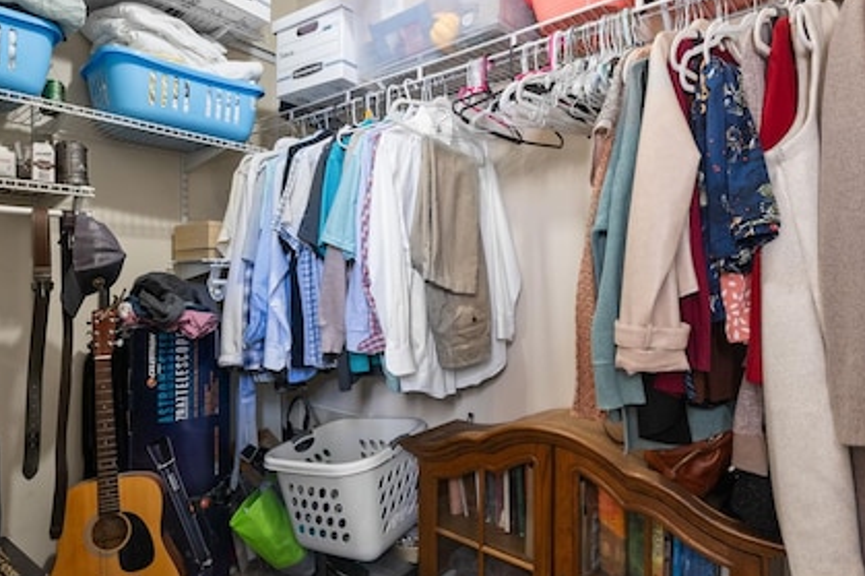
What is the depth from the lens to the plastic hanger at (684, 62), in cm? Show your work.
Edge pixels: (698, 18), (686, 92)
Actual size across the line of sight: about 14.2 cm
Size in pixels = sqrt((698 - 686)^2 + (92 - 18)^2) = 75 px
Focal length: about 550 px
Depth = focal length * actual size / size in pixels = 550 * 14.2 / 75 = 104.1 cm
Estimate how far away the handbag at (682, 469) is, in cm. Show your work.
Edge pixels: (643, 459), (733, 439)
Actual size across the line of sight: about 18.8 cm
Size in pixels = sqrt((733 - 643)^2 + (459 - 439)^2) = 92 px
Depth = focal length * actual size / size in pixels = 550 * 18.8 / 92 = 112.4 cm
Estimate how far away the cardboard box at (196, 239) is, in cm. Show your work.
Edge pixels: (171, 240), (218, 240)
Actual size across the line of sight: about 18.3 cm
Size in pixels = 218 - 171 = 47 px
Depth = focal length * actual size / size in pixels = 550 * 18.3 / 47 = 214.1 cm
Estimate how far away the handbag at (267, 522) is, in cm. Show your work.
Edge pixels: (251, 493), (289, 569)
Actual size across the line of sight: about 28.9 cm
Size in pixels = sqrt((289 - 251)^2 + (569 - 493)^2) = 85 px
Depth = focal length * actual size / size in pixels = 550 * 28.9 / 85 = 187.0 cm
